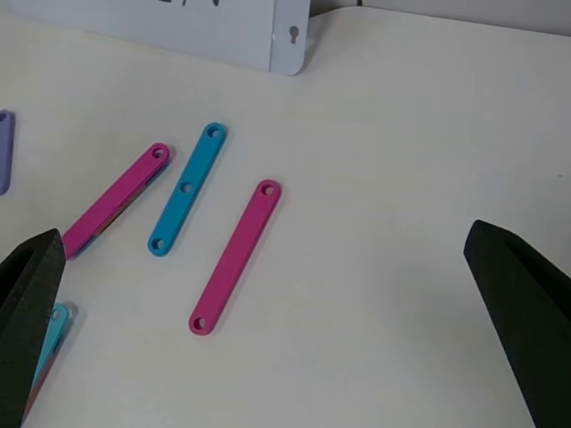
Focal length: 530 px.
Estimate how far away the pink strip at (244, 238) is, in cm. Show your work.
Actual size ≈ 13.0 cm
Edges: (196, 334), (273, 181)
Size in pixels = √((273 − 196)² + (334 − 181)²) = 171 px
Distance = focal length × actual size ÷ size in pixels = 530 × 13.0 ÷ 171 = 40.3 cm
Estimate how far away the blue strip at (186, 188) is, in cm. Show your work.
Actual size ≈ 11.9 cm
Edges: (154, 254), (219, 124)
Size in pixels = √((219 − 154)² + (254 − 124)²) = 145 px
Distance = focal length × actual size ÷ size in pixels = 530 × 11.9 ÷ 145 = 43.5 cm
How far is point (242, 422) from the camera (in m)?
0.365
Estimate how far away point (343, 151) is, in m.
0.397
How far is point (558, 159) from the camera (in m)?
0.348
